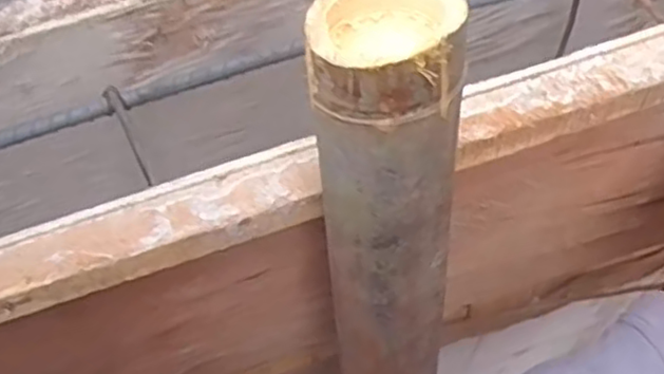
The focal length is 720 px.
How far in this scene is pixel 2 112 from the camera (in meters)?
0.42

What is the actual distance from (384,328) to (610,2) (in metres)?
0.33

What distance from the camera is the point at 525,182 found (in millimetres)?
439

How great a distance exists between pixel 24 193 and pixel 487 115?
0.31 m

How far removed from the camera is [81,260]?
12.21 inches

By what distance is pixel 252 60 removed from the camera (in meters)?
0.42

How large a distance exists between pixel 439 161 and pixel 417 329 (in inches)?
4.25

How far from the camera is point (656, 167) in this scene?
457 millimetres

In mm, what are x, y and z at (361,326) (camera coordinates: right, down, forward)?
(14, 66, 338)

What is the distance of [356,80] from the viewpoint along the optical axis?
0.23m

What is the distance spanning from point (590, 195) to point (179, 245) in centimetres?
27.4

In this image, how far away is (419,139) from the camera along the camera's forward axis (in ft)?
0.81

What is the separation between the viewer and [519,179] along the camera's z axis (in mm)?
437

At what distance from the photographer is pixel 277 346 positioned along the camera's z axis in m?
0.49

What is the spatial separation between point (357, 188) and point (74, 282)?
138 millimetres

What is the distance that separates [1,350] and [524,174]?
1.019 feet

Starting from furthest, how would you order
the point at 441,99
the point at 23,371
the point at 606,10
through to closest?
1. the point at 606,10
2. the point at 23,371
3. the point at 441,99

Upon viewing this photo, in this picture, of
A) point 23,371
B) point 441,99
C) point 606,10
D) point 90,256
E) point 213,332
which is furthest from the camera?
point 606,10

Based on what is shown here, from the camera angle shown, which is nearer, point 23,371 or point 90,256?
point 90,256

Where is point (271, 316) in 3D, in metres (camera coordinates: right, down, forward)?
(-0.039, 0.084, 0.463)

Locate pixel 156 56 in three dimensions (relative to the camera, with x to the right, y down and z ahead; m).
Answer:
(-0.104, -0.077, 0.427)

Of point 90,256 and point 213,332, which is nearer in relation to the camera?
point 90,256

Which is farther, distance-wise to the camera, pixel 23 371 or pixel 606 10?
pixel 606 10
